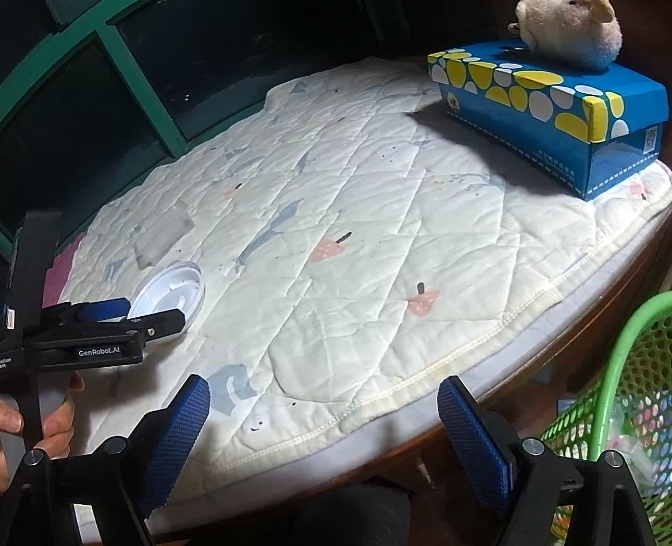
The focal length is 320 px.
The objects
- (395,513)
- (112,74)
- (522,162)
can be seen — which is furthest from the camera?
(112,74)

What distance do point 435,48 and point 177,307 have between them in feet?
2.579

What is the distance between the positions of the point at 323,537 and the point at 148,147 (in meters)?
0.837

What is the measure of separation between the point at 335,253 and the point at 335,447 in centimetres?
14.5

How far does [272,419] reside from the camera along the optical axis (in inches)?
6.78

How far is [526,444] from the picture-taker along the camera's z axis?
0.066 meters

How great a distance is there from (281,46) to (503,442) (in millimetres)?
833

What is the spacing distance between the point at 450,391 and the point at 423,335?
7.7cm

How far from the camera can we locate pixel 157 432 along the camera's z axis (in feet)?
0.239

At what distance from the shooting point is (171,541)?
0.475ft

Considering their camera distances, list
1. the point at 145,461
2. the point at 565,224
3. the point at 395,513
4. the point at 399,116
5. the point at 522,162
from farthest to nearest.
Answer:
the point at 399,116, the point at 395,513, the point at 522,162, the point at 565,224, the point at 145,461

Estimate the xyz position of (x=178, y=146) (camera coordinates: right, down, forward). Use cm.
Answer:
(-37.3, -31.2, 66.6)

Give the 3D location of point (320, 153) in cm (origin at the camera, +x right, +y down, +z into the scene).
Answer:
(-1.8, -15.1, 38.7)

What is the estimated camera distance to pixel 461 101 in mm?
296

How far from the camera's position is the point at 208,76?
0.610 meters

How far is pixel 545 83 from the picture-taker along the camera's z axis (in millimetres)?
165

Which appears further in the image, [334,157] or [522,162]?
[334,157]

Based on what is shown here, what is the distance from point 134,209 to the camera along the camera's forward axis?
54.2 centimetres

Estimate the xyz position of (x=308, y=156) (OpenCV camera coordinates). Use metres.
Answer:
(-0.034, -0.149, 0.392)

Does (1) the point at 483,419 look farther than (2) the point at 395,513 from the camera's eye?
No

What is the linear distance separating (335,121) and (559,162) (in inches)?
13.24

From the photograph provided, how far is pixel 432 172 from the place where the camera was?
0.924ft
